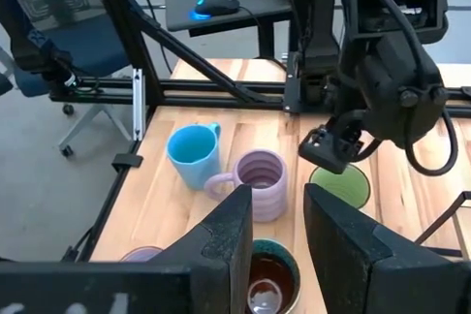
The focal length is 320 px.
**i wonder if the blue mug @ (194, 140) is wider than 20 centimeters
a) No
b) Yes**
a) No

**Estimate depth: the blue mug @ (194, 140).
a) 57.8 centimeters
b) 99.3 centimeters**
a) 57.8 centimeters

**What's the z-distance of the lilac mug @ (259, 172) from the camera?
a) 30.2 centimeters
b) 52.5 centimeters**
b) 52.5 centimeters

